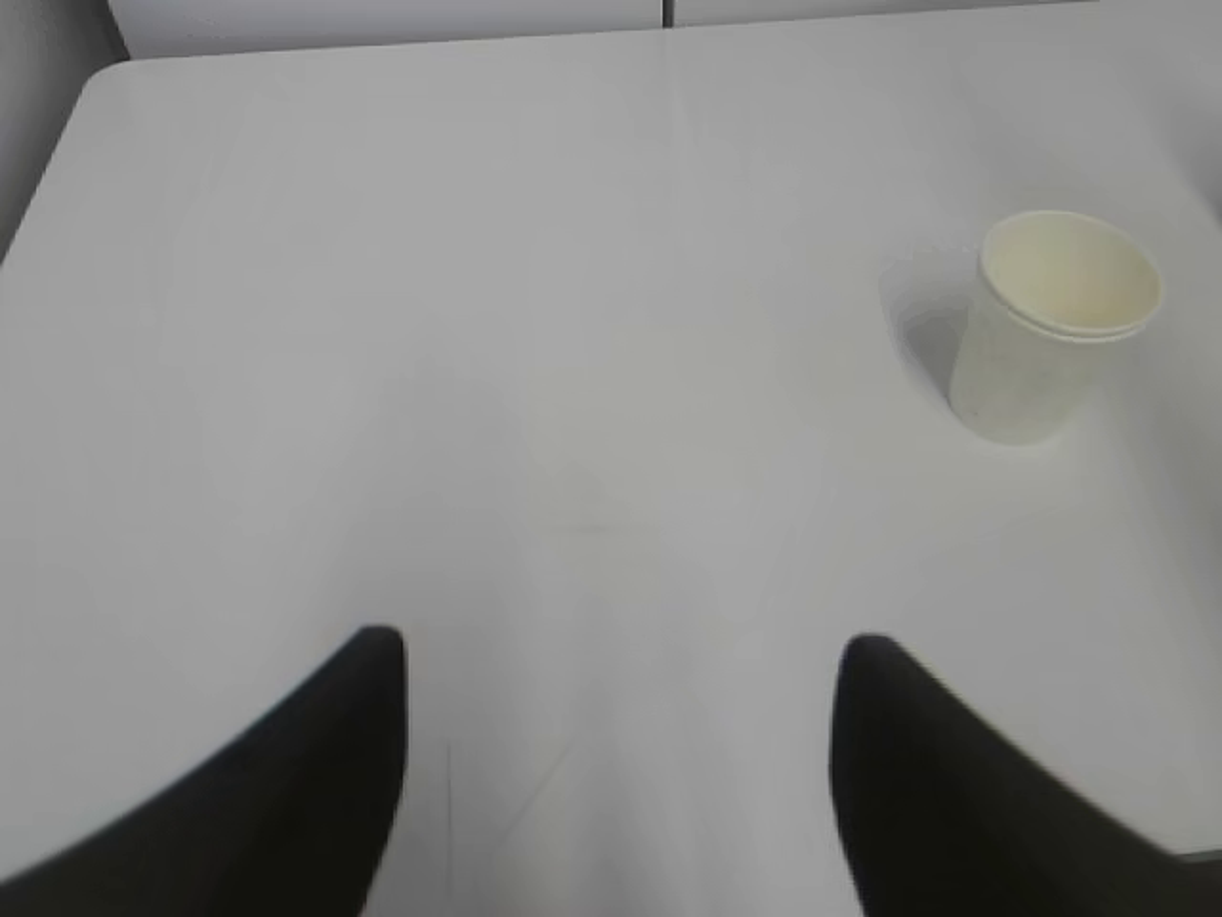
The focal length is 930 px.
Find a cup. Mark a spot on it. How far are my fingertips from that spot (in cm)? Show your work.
Where the fingertips would meet: pixel (633, 685), depth ≈ 12.0 cm
Cup: pixel (1066, 287), depth ≈ 39.1 cm
Forward = object depth - fingertip depth = 39.1 - 12.0 = 27.1 cm
Right of the fingertips ≈ 18.4 cm
Down from the fingertips ≈ -9.2 cm
Distance = √(forward² + right² + down²) = √(27.1² + 18.4² + (-9.2)²) = 34.0 cm
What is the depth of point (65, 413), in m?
0.440
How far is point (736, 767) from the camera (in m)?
0.335
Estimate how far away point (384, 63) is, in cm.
63.5
